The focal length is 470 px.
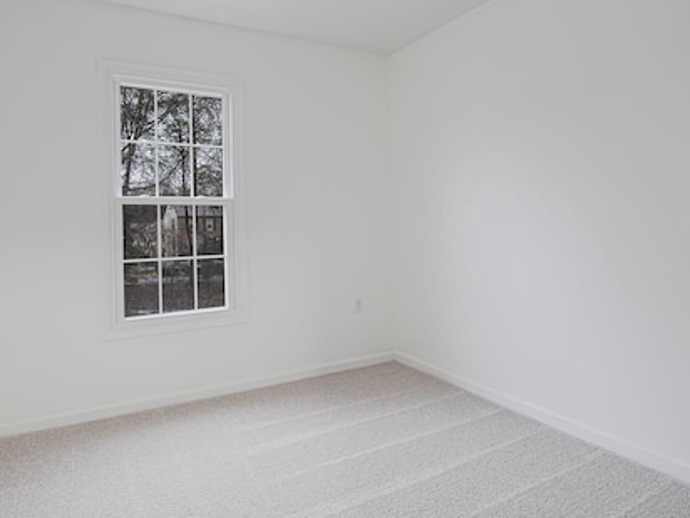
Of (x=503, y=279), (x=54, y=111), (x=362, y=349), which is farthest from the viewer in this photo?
(x=362, y=349)

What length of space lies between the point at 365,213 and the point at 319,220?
1.54ft

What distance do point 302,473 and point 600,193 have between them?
2.11 m

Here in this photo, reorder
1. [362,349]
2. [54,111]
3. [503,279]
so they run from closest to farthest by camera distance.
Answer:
[54,111] → [503,279] → [362,349]

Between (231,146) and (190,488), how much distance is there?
2.16 metres

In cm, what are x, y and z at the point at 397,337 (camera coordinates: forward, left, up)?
(413, -43, -66)

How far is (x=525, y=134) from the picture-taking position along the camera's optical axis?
2.94 metres

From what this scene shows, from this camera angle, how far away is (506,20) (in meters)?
2.97

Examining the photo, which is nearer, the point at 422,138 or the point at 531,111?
the point at 531,111

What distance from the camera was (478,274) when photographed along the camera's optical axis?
3355mm

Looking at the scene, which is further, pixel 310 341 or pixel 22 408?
pixel 310 341

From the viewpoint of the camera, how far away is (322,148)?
3660mm

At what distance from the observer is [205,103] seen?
10.5 feet

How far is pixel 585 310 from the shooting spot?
274 centimetres

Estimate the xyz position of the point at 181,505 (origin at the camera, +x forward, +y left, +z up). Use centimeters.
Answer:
(205, 72, -107)

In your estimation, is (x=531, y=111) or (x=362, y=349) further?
(x=362, y=349)

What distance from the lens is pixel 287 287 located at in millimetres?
3563

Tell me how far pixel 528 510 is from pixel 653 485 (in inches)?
26.7

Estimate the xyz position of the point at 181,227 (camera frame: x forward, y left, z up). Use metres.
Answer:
(3.17, 1.16, 0.23)

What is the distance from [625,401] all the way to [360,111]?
2656mm

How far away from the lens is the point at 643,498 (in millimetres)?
2254

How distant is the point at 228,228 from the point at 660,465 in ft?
9.05

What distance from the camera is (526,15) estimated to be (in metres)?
2.86
